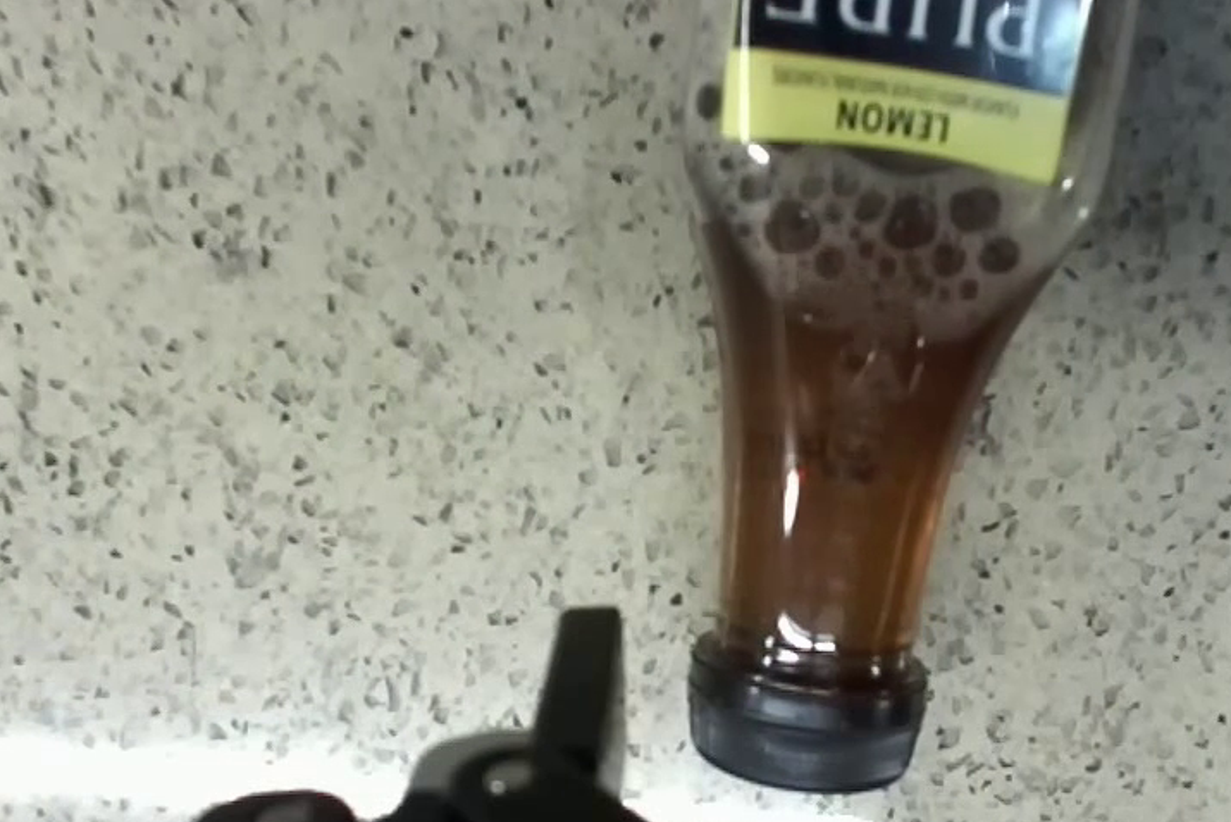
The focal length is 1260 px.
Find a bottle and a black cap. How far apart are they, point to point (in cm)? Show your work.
Bottle: at (916, 33), depth ≈ 17.5 cm
Black cap: at (794, 734), depth ≈ 19.8 cm
Gap in the image plane ≈ 10.2 cm
Depth gap = 19.8 - 17.5 = 2.3 cm
Total distance = √(gap in the image plane² + depth gap²) = √(10.2² + 2.3²) = 10.5 cm
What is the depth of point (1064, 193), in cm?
18.4
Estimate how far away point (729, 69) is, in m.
0.18
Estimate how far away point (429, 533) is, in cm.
24.9
